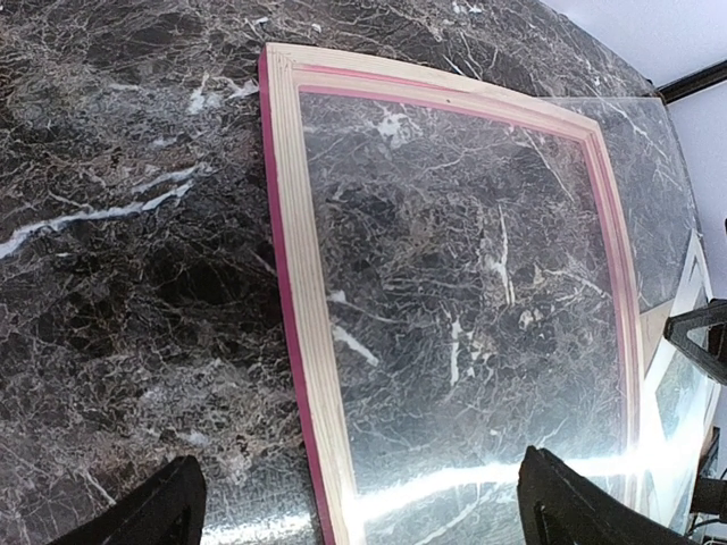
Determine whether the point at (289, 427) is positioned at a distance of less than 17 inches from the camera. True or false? true
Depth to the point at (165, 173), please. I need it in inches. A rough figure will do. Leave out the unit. 7
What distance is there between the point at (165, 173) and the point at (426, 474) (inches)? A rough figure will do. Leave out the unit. 9
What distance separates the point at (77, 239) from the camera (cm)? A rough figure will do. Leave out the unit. 15
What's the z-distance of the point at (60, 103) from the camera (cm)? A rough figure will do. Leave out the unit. 15
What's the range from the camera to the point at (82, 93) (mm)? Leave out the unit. 153
